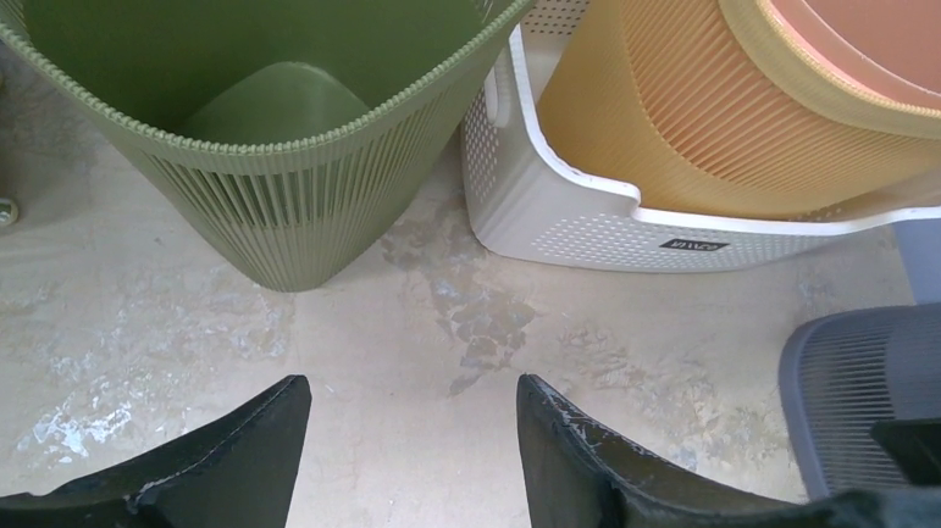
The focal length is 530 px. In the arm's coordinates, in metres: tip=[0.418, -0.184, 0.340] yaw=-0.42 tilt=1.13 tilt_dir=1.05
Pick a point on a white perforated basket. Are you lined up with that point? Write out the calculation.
White perforated basket: pixel (576, 226)
Spot straight below the gripper: (354, 427)
Error right in the image ≈ 0.152 m
Error up in the image ≈ 0.145 m
Image right, in the arm's axes = (cos(yaw), sin(yaw)) = (cos(-0.42), sin(-0.42)) = (0.913, -0.408)
Image up, in the arm's axes = (-sin(yaw), cos(yaw)) = (0.408, 0.913)
Move = error right × image right + error up × image up = 0.152 × (0.913, -0.408) + 0.145 × (0.408, 0.913) = (0.198, 0.070) m
Target = tip + move = (0.418, -0.184) + (0.198, 0.070) = (0.616, -0.114) m
Length of the move = √(0.198² + 0.070²) = 0.210 m
Lined up (within 0.02 m)? 0.210 ≥ 0.02, so no
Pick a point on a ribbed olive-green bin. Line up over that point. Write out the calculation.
Ribbed olive-green bin: pixel (283, 183)
Spot straight below the gripper: (354, 427)
Error right in the image ≈ -0.046 m
Error up in the image ≈ 0.084 m
Image right, in the arm's axes = (cos(yaw), sin(yaw)) = (cos(-0.42), sin(-0.42)) = (0.913, -0.408)
Image up, in the arm's axes = (-sin(yaw), cos(yaw)) = (0.408, 0.913)
Move = error right × image right + error up × image up = -0.046 × (0.913, -0.408) + 0.084 × (0.408, 0.913) = (-0.008, 0.095) m
Target = tip + move = (0.418, -0.184) + (-0.008, 0.095) = (0.410, -0.089) m
Length of the move = √((-0.008)² + 0.095²) = 0.095 m
Lined up already (within 0.02 m)? 0.095 ≥ 0.02, so no
